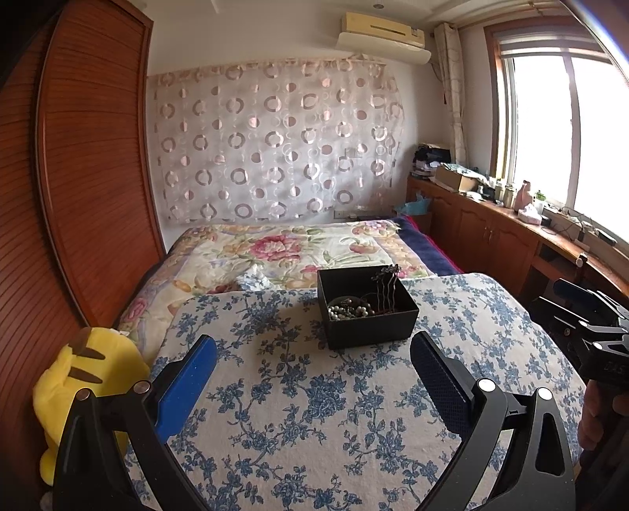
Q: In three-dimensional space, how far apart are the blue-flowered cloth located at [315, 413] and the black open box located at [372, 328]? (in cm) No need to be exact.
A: Close to 13 centimetres.
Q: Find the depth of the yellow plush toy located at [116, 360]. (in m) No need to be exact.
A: Its depth is about 0.38 metres.
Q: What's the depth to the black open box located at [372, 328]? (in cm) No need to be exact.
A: 31 centimetres.
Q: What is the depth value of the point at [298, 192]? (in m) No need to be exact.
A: Approximately 2.10 metres.
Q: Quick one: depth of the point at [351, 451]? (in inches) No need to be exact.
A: Somewhere near 8 inches.
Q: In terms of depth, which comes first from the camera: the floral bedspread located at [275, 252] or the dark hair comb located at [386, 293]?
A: The dark hair comb, it seems.
